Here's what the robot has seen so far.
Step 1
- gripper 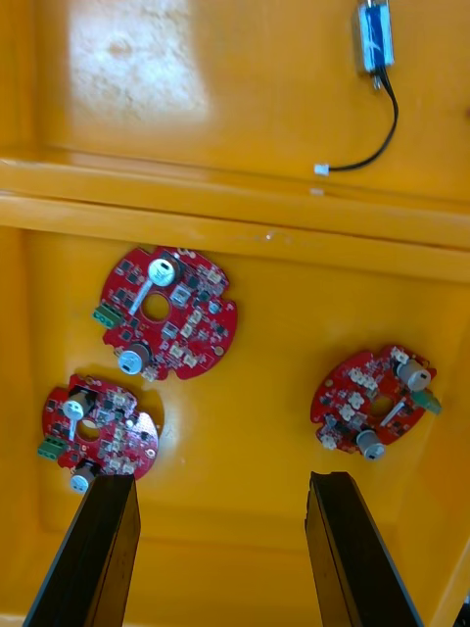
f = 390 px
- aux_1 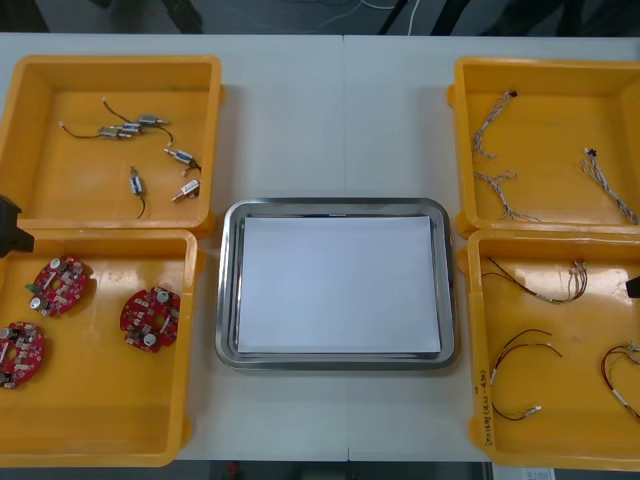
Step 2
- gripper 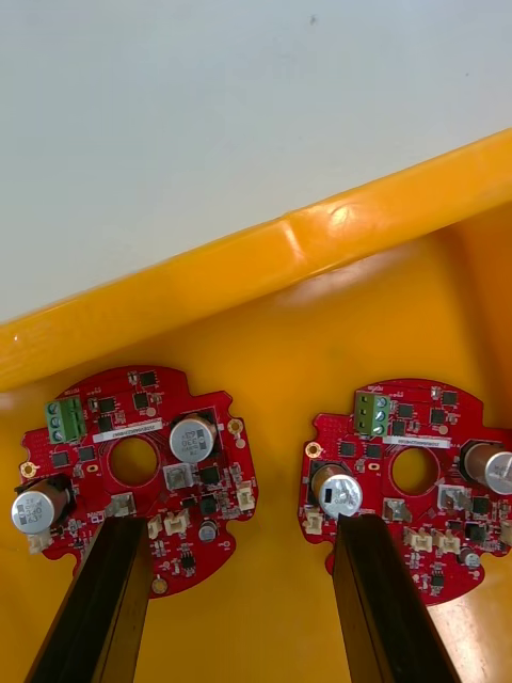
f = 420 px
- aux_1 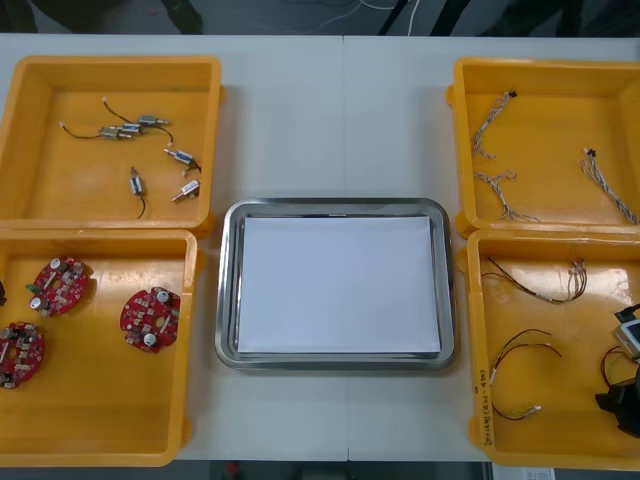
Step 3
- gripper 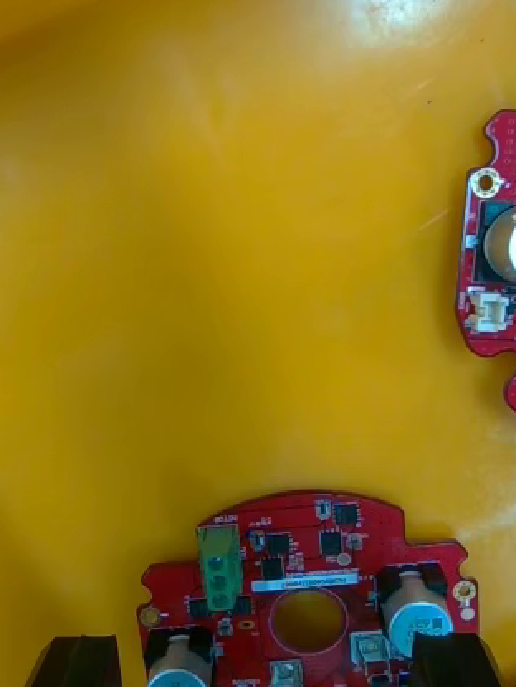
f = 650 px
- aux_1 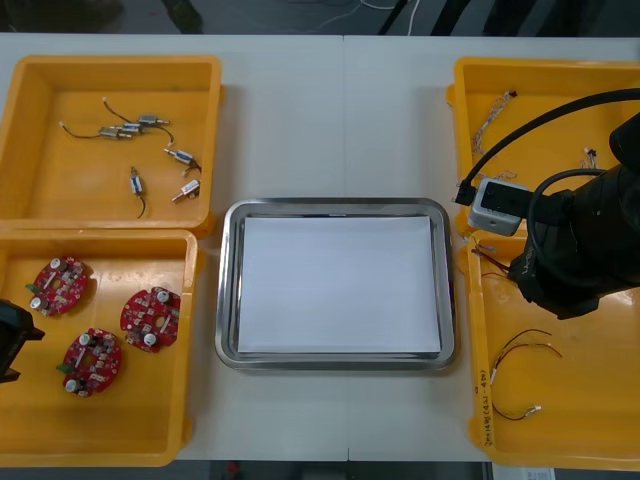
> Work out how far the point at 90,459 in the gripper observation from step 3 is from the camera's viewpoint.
6.5in
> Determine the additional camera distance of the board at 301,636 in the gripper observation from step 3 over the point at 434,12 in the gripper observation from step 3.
1.9in
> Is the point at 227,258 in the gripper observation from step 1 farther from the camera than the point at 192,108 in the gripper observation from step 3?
yes
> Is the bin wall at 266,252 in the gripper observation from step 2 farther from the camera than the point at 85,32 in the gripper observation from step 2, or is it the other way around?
the point at 85,32 in the gripper observation from step 2
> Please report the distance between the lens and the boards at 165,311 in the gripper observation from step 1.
10.1in
